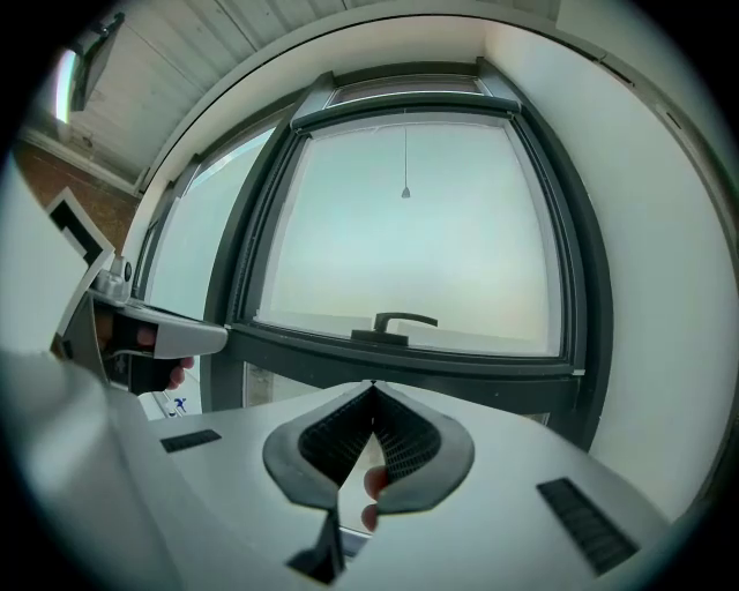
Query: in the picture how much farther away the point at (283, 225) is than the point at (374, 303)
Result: Approximately 4.4 inches
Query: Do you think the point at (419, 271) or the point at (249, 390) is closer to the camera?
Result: The point at (419, 271)
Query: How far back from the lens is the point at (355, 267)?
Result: Approximately 16.6 inches
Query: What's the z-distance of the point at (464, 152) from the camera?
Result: Approximately 16.0 inches
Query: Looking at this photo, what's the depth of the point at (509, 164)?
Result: Approximately 14.5 inches
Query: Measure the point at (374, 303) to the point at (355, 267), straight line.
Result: Approximately 4.0 inches
